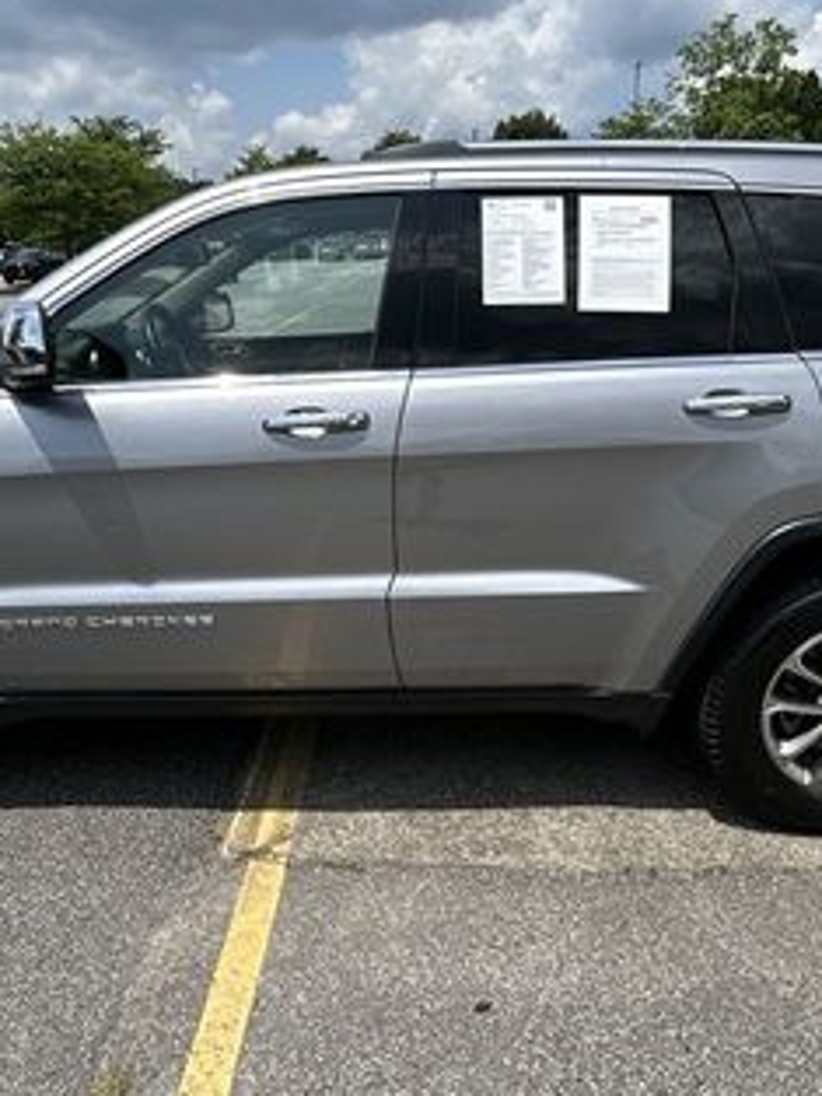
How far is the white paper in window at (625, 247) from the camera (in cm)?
301.8
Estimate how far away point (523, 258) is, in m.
3.025
